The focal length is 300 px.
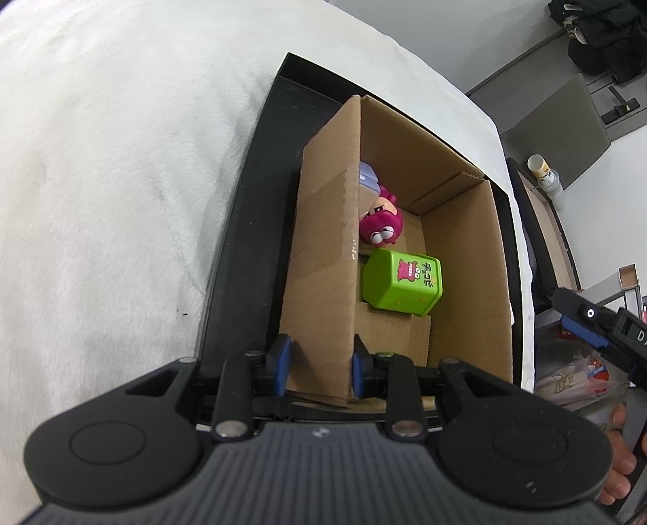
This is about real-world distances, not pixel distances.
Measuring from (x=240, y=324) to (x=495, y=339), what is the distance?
0.191 meters

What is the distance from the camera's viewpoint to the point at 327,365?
13.5cm

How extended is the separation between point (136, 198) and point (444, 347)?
273 millimetres

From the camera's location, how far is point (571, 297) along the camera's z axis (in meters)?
0.163

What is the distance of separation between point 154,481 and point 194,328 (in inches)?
6.21

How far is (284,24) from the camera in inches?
13.30

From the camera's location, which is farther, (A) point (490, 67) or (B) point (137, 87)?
(A) point (490, 67)

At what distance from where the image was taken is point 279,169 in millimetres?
251

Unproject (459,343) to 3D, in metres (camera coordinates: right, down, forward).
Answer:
(0.115, 0.062, 0.232)

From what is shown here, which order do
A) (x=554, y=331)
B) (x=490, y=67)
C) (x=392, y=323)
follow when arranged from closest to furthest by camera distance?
1. (x=392, y=323)
2. (x=554, y=331)
3. (x=490, y=67)

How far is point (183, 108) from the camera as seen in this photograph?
21.9cm

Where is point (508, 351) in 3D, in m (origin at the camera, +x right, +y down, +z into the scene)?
(0.140, 0.061, 0.190)

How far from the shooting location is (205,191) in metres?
0.213

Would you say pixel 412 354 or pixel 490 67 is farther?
pixel 490 67

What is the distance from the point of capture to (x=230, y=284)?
0.203 metres

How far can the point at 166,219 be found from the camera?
0.628 feet

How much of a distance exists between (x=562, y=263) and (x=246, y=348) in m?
0.983

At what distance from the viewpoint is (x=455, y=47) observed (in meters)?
1.159

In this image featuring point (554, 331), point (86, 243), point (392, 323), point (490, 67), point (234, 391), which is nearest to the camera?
point (234, 391)

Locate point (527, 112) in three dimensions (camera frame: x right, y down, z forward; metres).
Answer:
(0.599, -0.463, 0.640)

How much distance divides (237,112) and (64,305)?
220mm

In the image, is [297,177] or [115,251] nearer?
[115,251]

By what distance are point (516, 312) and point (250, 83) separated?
0.456m
